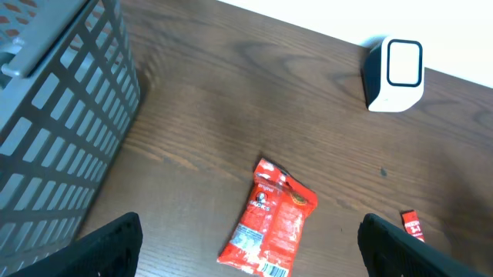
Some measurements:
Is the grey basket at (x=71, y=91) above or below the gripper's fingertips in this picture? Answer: above
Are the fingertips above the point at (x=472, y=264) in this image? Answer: yes
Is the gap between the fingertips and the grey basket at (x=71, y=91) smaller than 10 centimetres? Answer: no
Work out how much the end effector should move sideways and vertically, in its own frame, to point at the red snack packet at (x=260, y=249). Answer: right by 1.8 centimetres; down by 23.0 centimetres
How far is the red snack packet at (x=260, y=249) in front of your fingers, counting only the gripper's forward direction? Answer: 18.2 centimetres
